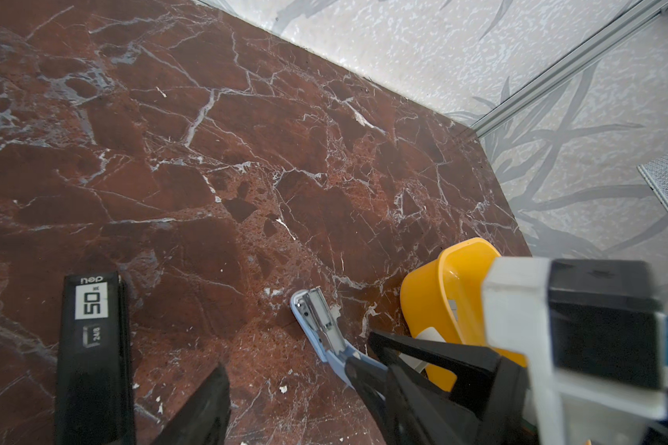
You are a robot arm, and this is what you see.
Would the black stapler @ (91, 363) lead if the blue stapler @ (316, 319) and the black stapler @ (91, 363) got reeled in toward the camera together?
yes
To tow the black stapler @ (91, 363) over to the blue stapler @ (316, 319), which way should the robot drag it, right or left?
right
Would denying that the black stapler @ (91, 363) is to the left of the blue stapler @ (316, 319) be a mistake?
yes
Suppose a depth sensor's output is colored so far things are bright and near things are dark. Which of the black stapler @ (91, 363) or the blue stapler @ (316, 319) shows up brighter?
the blue stapler
